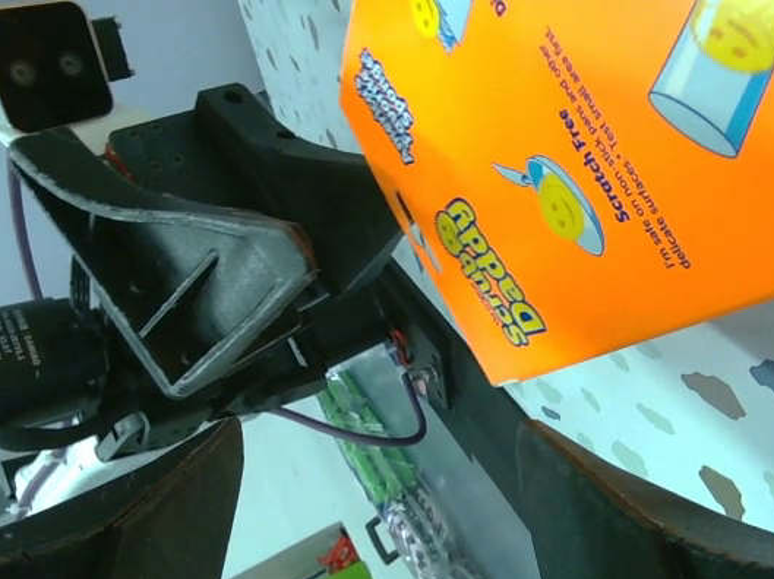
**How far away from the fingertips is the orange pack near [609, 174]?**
roughly 8.1 centimetres

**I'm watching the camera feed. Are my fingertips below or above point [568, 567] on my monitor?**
above

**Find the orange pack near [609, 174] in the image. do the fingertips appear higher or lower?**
lower

